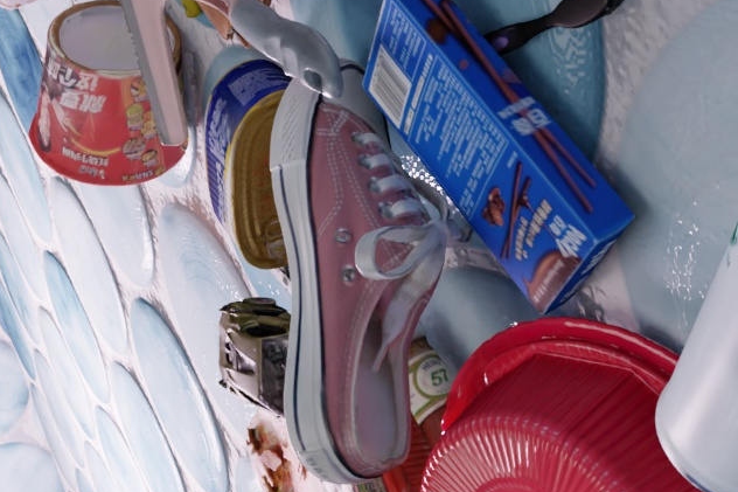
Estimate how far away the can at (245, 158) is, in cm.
72.7
